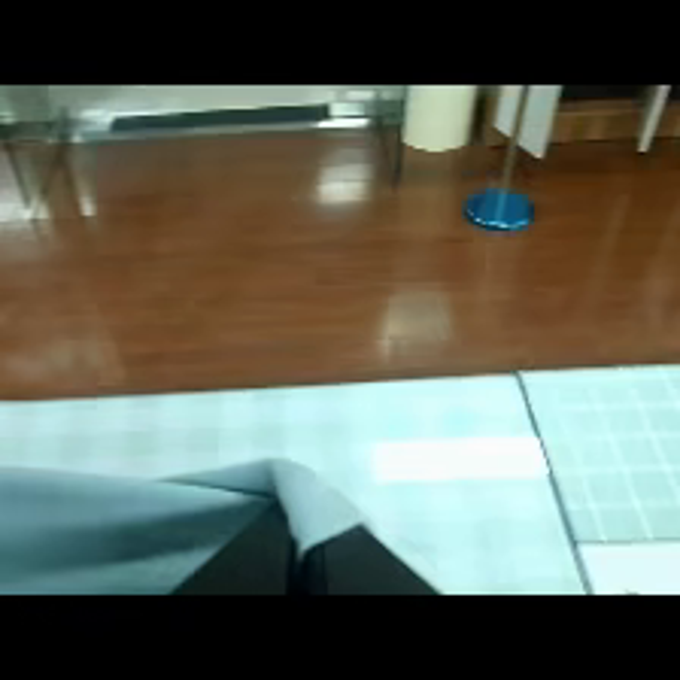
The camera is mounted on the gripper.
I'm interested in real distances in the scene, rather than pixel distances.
Q1. Distance, pixel (368, 557) to pixel (226, 560)?
A1. roughly 1.2 inches

Q2. Tell me the distance from the viewpoint to pixel (220, 569).
A2. roughly 5.6 inches

Q3. Tell me the distance from the viewpoint to pixel (226, 560).
A3. roughly 5.8 inches

